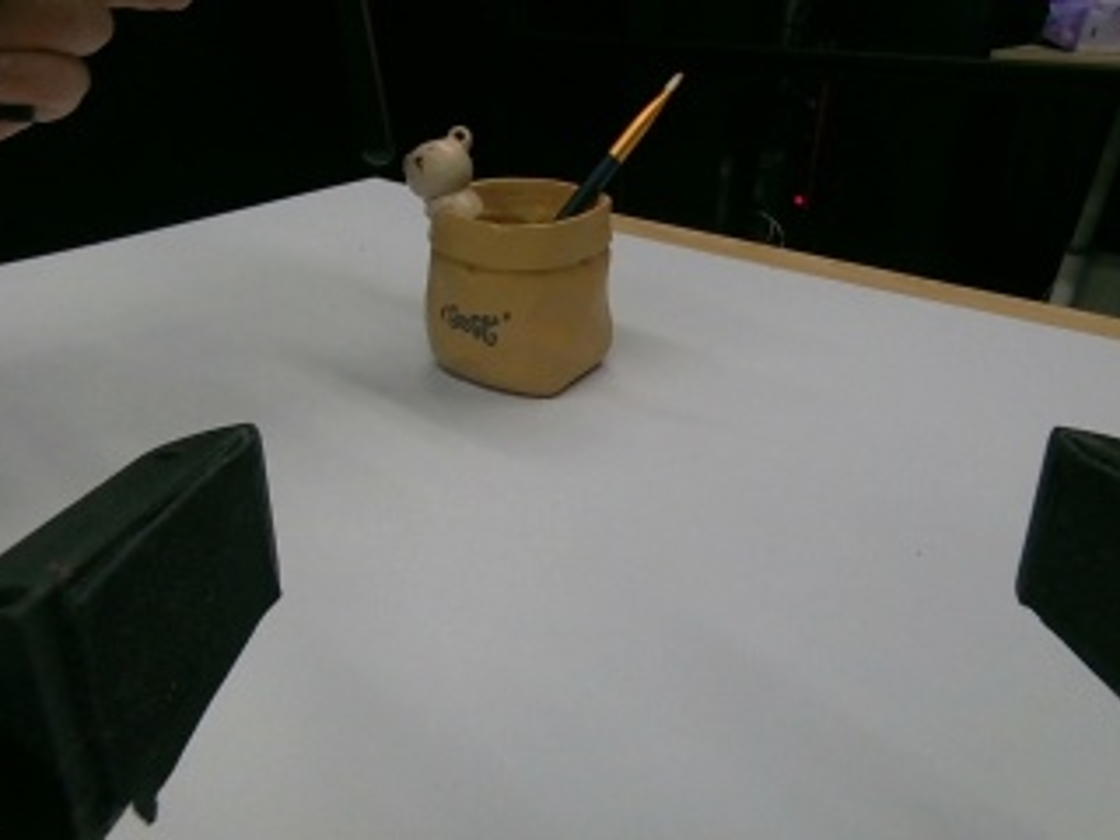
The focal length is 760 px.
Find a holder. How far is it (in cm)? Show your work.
Position in the image: (519, 285)
Endpoints: (428, 287), (607, 287)
Apparent size = 607 − 428 = 179 px
Actual size ≈ 7.7 cm
Distance = focal length × actual size ÷ apparent size = 760 × 7.7 ÷ 179 = 32.7 cm
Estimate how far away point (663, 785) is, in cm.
17.1
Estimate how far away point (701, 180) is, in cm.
160.5
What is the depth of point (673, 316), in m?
0.41
